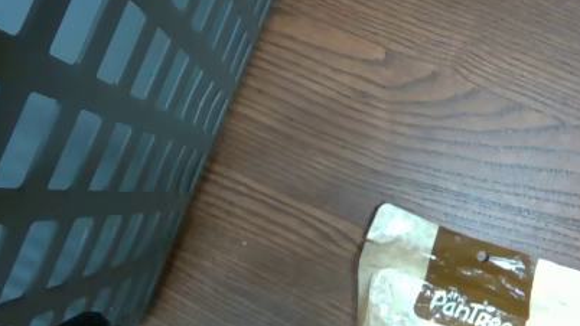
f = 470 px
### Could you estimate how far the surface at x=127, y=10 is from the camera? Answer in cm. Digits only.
15.9

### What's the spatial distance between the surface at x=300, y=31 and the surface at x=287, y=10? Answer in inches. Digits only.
0.7

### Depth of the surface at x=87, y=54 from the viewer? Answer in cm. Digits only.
14.7

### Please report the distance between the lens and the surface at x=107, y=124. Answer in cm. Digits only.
17.4

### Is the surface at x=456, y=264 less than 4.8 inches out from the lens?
No

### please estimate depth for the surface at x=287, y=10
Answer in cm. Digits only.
34.4

